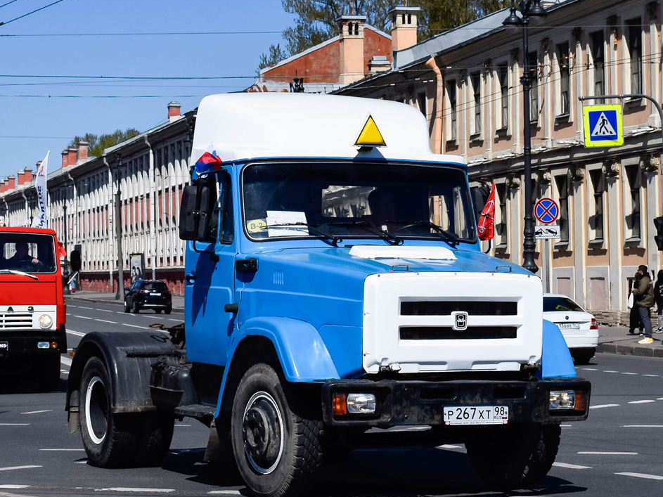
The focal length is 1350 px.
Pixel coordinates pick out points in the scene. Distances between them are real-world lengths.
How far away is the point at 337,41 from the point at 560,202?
3035 centimetres

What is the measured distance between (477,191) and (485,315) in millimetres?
1864

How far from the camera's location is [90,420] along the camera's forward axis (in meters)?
11.7

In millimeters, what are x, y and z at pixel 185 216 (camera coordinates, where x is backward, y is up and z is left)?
(-9962, 238, 1070)

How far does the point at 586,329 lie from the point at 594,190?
52.4 ft

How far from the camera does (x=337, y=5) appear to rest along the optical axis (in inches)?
2937

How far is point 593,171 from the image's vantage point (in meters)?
42.1

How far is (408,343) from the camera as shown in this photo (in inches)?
339

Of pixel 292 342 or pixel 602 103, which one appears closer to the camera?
pixel 292 342

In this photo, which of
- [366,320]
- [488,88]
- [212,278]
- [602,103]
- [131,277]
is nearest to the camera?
[366,320]

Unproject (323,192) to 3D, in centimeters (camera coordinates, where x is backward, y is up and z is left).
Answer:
(-992, 41, 6)

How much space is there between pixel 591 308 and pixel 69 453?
31.3m

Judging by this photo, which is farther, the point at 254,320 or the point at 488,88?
the point at 488,88

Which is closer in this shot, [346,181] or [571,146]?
[346,181]

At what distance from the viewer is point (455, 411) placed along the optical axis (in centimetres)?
853

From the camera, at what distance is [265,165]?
9.95 metres

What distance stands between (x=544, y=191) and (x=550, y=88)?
345 cm

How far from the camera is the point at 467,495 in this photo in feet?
31.3

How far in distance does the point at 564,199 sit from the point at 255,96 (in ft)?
114

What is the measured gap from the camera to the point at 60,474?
10.9 metres

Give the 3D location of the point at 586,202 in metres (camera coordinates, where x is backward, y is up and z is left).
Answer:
(-42.56, 1.44, -8.00)

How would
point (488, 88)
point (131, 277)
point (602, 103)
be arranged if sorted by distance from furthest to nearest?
point (131, 277), point (488, 88), point (602, 103)

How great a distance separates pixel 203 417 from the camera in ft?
32.7
